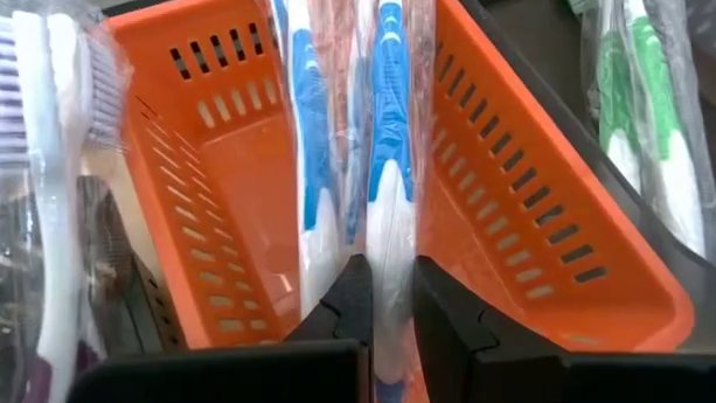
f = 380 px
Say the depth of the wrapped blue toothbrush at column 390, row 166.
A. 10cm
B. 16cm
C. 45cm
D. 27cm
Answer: A
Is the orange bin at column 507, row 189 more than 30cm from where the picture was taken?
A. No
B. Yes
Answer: A
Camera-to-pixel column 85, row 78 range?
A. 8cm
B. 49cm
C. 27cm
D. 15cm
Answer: A
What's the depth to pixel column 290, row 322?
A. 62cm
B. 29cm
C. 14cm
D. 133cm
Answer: C
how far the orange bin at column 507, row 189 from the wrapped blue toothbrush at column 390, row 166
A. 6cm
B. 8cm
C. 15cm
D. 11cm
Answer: A
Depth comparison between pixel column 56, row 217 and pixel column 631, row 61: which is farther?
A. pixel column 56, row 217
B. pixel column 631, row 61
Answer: B
